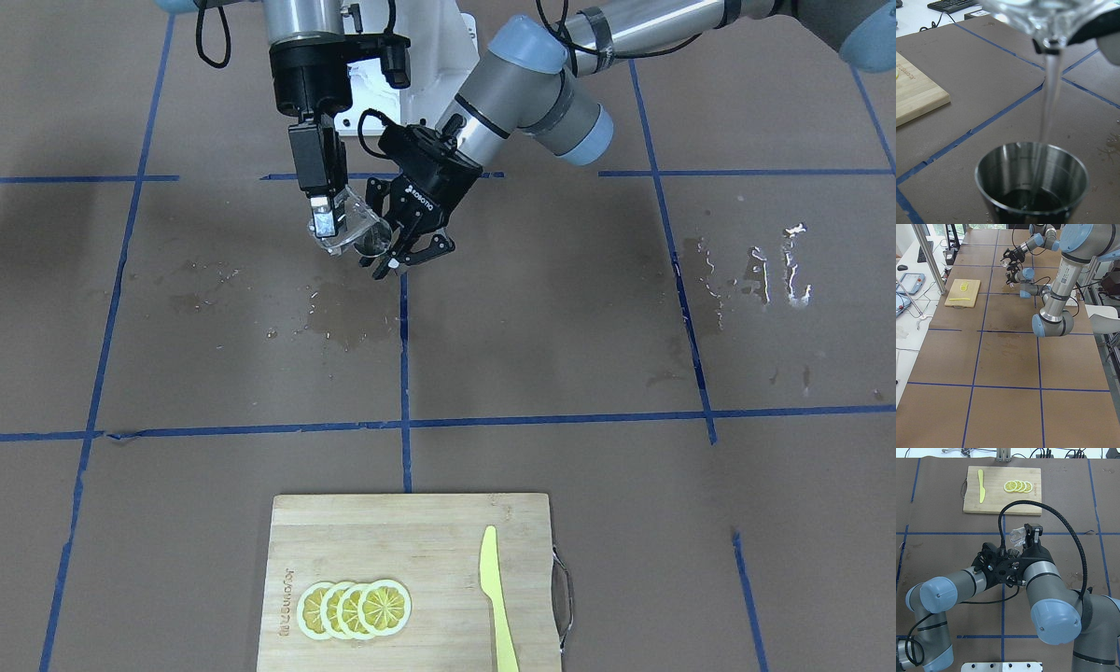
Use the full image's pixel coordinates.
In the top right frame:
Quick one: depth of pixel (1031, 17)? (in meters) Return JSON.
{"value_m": 0.076}

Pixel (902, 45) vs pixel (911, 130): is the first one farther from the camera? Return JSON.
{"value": true}

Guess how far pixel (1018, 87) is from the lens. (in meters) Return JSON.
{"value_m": 0.461}

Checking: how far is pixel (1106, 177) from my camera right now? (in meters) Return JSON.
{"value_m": 0.311}

